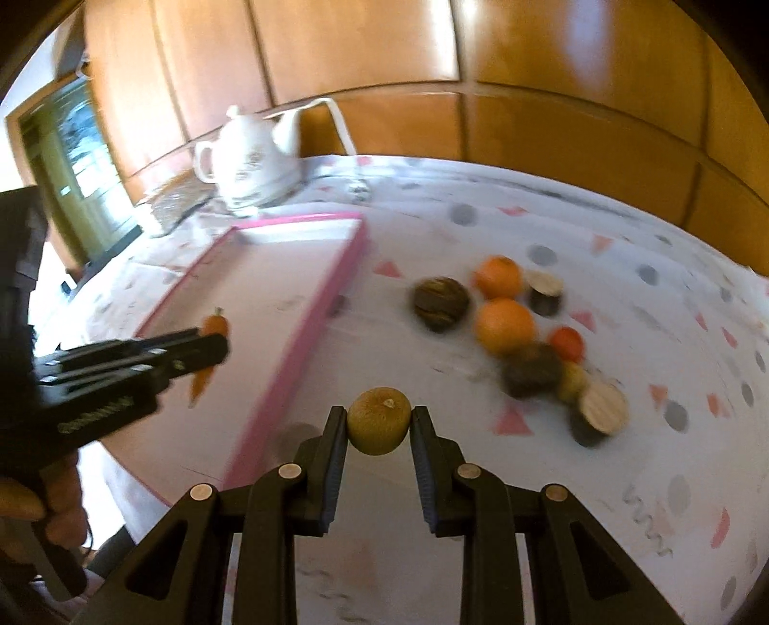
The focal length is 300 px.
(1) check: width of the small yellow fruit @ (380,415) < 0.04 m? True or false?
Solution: true
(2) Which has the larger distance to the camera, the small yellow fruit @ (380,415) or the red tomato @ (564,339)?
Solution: the red tomato
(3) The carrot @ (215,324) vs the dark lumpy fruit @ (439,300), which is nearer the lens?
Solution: the carrot
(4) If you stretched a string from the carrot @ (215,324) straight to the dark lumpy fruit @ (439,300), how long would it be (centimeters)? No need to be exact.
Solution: 15 cm
